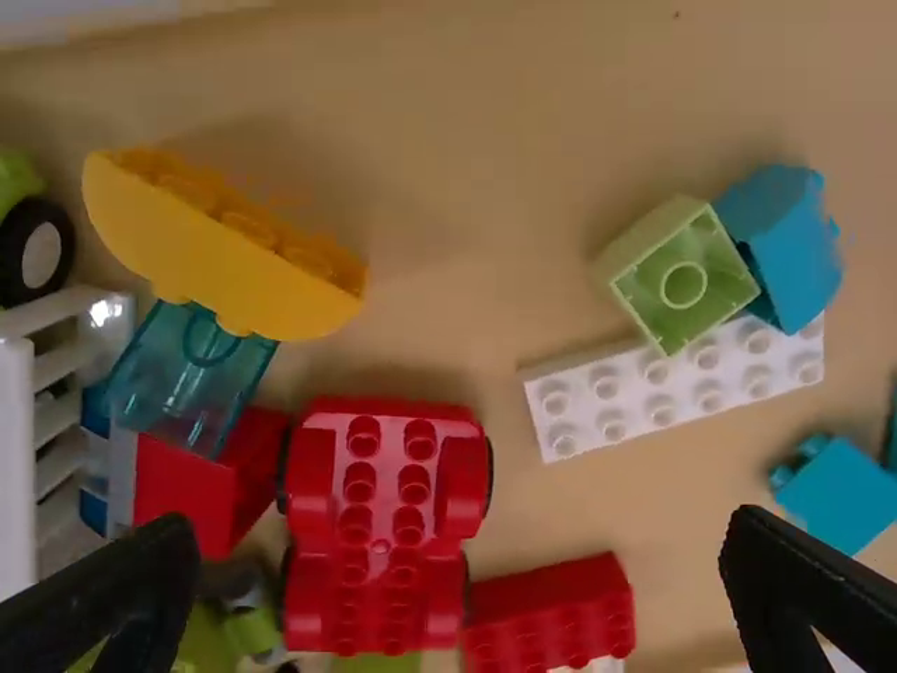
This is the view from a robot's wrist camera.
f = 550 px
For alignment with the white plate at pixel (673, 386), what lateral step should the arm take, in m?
0.068 m to the right.
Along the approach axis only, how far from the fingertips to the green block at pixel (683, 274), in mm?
Roughly 74 mm.
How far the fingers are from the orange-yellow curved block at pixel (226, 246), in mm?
Roughly 83 mm.
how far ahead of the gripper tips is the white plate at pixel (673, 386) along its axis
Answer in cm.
Roughly 8.1 cm.
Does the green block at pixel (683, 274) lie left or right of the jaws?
Right.
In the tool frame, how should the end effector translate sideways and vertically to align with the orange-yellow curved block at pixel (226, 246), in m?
0.054 m to the left, then 0.038 m up.
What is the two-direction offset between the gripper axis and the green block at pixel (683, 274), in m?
0.061 m to the right, then 0.023 m up.
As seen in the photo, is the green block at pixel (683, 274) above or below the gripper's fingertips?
Above.
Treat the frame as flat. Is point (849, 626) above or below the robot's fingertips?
Below.
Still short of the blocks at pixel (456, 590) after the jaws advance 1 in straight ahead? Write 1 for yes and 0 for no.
1
